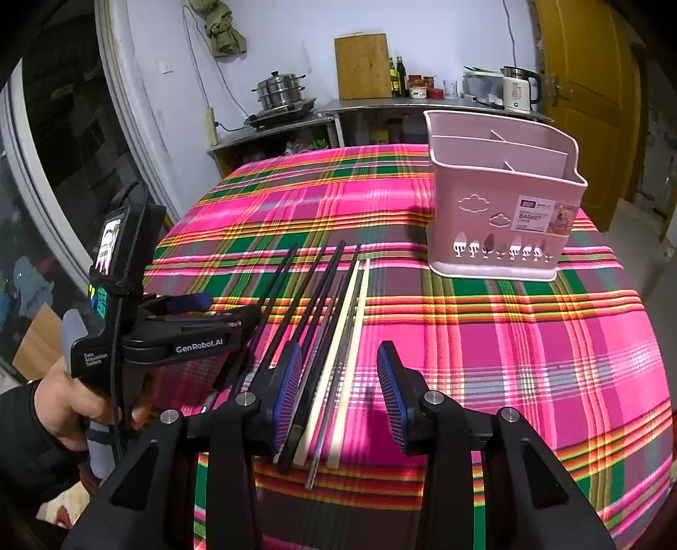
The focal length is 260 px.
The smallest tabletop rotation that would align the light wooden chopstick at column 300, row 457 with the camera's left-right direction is 62 degrees.
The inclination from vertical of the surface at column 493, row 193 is 3 degrees.
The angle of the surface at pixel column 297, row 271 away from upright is 90 degrees.
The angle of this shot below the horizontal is 43 degrees.
